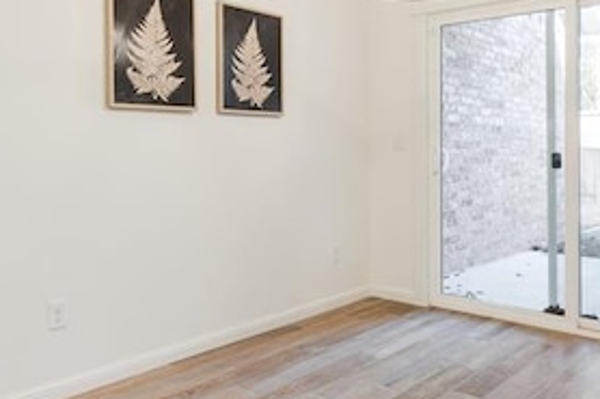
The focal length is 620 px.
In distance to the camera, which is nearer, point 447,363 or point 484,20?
point 447,363

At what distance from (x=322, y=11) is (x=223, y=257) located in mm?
1822

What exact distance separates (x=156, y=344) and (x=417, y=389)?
1.31m

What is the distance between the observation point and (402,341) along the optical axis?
3.68m

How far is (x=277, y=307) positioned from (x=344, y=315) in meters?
0.52

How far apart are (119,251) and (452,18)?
2693mm

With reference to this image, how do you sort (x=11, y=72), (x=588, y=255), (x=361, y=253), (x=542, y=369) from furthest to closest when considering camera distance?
(x=361, y=253), (x=588, y=255), (x=542, y=369), (x=11, y=72)

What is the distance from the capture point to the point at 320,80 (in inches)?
165

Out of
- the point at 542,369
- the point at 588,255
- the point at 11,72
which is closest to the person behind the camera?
the point at 11,72

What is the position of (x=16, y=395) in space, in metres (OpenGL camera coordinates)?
(-1.20, -0.82, -2.70)

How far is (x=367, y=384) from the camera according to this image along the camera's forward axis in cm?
304

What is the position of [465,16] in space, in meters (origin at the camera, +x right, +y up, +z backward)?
(1.12, 1.25, -4.14)

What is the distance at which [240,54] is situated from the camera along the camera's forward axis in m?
3.57

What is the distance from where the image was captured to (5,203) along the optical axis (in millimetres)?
2596

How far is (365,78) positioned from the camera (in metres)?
4.58

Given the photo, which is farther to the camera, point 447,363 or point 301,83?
point 301,83

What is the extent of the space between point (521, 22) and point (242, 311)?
2.54 m

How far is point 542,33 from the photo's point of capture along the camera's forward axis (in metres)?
3.86

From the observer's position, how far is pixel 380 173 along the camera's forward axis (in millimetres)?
4632

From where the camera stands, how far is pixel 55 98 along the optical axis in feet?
8.94

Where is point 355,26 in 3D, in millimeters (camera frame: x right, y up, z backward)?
(399, 1272, -4465)

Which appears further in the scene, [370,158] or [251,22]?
[370,158]

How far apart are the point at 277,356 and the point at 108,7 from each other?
199 cm
